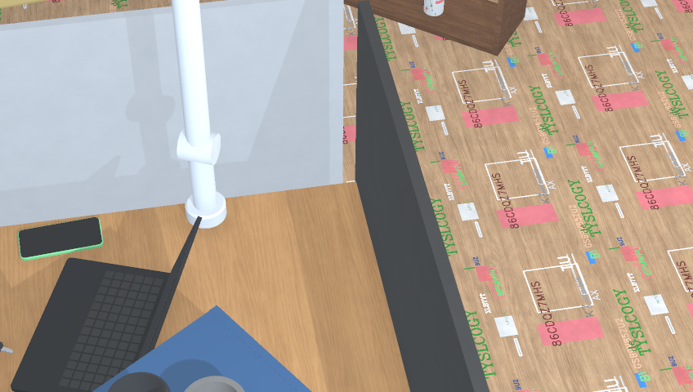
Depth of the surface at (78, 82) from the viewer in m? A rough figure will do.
2.6 m
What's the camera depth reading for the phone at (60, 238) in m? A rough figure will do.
2.5 m
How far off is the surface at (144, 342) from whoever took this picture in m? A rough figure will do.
2.3 m
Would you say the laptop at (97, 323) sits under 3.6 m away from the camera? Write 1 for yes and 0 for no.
1
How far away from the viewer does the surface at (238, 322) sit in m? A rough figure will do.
2.3 m
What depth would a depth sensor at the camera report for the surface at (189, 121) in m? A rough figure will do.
2.3 m
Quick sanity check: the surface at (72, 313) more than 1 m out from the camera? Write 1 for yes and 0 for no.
1
